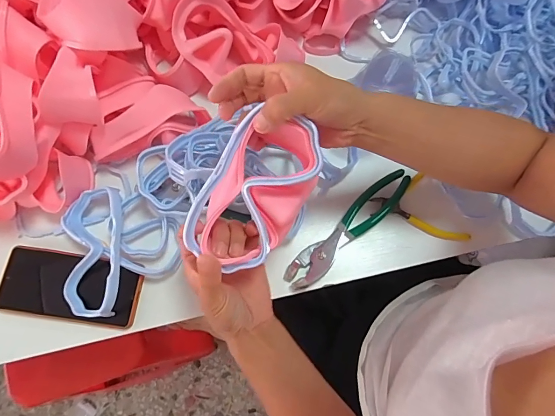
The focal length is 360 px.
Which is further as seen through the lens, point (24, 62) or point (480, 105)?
point (480, 105)

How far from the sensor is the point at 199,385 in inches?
44.61

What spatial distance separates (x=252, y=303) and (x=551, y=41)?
0.517m

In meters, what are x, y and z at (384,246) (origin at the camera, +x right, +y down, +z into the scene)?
(0.136, 0.050, 0.459)

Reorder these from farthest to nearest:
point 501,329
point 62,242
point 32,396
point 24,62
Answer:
point 32,396 > point 62,242 > point 24,62 > point 501,329

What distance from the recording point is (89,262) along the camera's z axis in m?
0.420

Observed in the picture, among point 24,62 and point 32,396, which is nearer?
point 24,62

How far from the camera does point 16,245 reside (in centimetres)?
44.9

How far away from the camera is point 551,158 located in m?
0.328

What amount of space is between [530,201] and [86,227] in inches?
19.78

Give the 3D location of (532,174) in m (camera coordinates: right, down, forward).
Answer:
(0.239, -0.032, 0.337)

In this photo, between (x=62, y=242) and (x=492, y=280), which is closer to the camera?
(x=492, y=280)

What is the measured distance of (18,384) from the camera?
2.315 ft

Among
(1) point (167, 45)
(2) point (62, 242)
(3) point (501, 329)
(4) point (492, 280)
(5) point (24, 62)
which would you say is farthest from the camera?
(1) point (167, 45)

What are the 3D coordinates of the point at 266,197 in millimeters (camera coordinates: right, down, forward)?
(-9, -9, 311)

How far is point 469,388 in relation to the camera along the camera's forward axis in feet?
0.838

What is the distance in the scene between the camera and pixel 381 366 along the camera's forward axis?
468mm

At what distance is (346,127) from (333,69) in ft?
0.903

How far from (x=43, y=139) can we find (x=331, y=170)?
34.0 centimetres

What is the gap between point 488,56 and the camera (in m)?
0.468

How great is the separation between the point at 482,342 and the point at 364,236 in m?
0.207

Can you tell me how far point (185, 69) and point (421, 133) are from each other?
0.311 meters

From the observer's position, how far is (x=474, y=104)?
48.2cm
